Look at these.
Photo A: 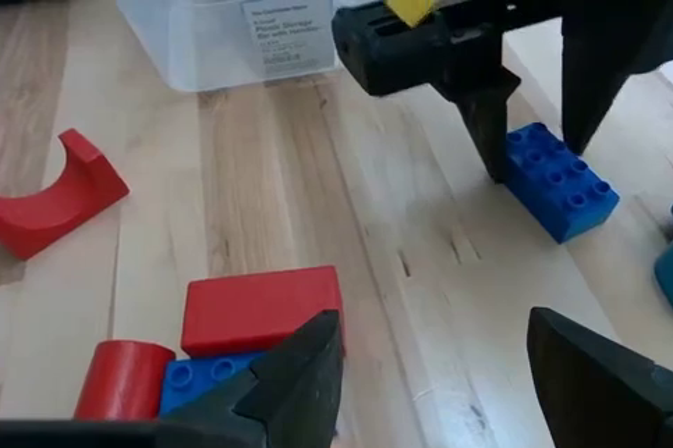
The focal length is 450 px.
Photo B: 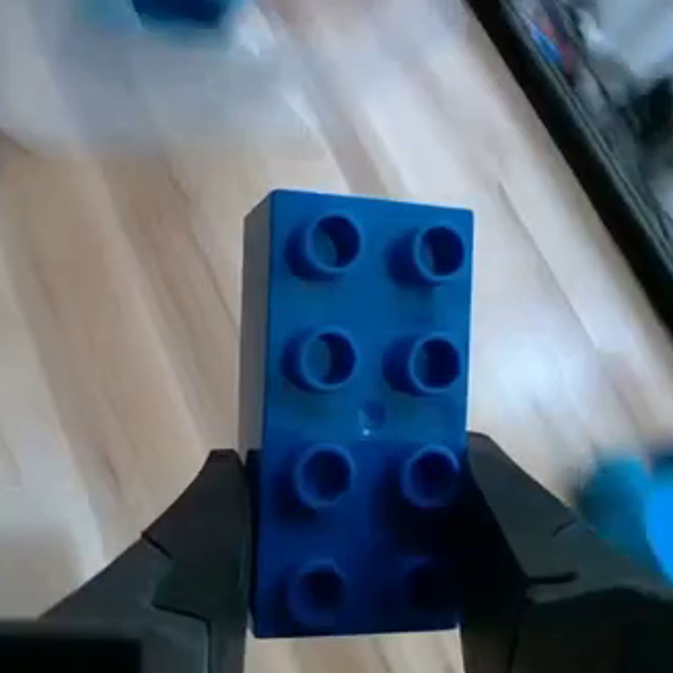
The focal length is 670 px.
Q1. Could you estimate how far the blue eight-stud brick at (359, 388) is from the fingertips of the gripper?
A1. 23 millimeters.

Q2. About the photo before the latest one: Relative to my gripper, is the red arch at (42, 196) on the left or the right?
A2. Left.

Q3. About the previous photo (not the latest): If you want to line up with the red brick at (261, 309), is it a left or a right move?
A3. Left.

